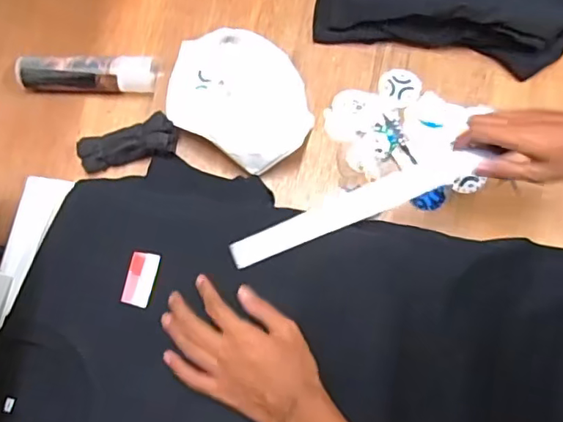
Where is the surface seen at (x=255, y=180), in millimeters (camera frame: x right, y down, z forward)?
(-31, -37, 659)

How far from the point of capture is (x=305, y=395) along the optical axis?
1.617 ft

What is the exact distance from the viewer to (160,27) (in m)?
0.783

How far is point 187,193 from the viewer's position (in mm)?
648

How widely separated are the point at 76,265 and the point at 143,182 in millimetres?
146

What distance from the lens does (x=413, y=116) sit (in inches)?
28.78

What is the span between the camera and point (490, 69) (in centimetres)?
75.6

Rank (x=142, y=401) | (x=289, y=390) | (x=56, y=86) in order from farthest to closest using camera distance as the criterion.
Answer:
(x=56, y=86)
(x=142, y=401)
(x=289, y=390)

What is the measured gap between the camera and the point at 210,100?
72.5 cm

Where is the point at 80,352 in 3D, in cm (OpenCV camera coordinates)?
(-20.9, 14.7, 56.6)

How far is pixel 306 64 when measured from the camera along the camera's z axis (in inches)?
30.00

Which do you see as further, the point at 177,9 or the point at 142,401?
the point at 177,9

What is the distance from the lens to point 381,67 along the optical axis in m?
0.763

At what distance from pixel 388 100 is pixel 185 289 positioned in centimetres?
38.2

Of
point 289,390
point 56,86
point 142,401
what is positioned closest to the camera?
point 289,390

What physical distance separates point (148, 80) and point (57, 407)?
429 mm

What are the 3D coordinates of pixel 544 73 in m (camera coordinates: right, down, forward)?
(0.360, -0.188, 0.746)

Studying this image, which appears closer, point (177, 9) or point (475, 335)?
point (475, 335)

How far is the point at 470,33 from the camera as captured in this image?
2.397 ft

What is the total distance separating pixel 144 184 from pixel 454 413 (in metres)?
0.472

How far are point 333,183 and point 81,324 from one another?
347 mm
